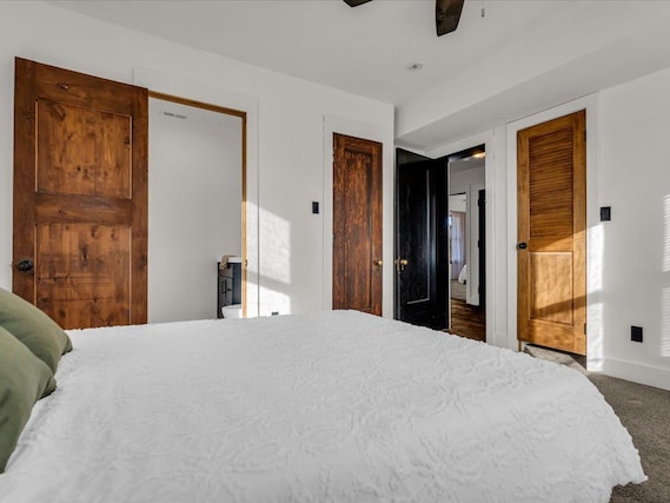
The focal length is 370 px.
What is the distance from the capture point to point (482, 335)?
14.5 ft

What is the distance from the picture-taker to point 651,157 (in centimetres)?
267

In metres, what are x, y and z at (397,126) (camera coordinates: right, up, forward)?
(0.72, 1.43, 4.24)

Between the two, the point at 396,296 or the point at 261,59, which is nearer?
the point at 261,59

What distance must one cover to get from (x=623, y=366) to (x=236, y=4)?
3.86m

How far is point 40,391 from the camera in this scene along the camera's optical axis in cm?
85

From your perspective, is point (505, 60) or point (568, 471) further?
point (505, 60)

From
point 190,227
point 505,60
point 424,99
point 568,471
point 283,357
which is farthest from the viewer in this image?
point 190,227

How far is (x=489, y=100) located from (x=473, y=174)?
3.46 meters

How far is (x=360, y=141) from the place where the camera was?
12.8ft

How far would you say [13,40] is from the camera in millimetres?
2385

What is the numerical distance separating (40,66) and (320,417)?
9.34ft

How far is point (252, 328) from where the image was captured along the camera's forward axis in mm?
1711

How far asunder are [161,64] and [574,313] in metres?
3.94

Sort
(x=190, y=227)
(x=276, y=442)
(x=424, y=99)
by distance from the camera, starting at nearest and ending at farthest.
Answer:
(x=276, y=442) → (x=424, y=99) → (x=190, y=227)

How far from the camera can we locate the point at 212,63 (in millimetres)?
3093

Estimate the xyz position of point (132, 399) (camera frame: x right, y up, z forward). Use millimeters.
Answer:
(-462, -339, 852)

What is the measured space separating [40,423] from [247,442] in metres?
0.42

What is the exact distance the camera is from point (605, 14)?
2.32 m

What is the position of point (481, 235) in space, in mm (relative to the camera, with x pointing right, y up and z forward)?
(2578, 290, 6482)

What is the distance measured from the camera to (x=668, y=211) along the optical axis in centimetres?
259

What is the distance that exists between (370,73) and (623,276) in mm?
2710

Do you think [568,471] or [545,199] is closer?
[568,471]
